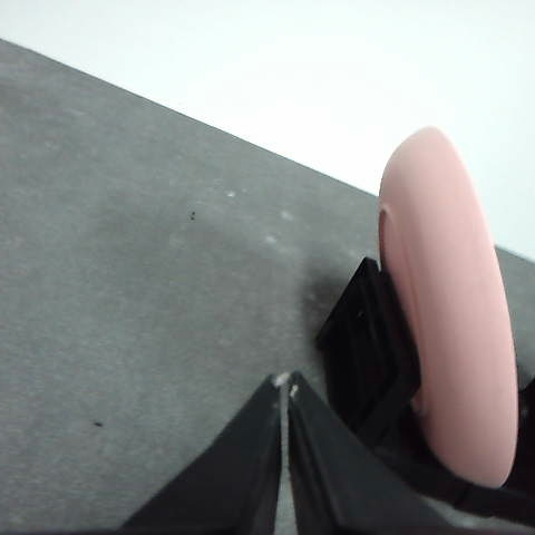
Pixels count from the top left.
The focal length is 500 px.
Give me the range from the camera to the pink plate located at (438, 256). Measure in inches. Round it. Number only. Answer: 9
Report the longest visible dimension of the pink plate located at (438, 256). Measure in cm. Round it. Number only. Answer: 17
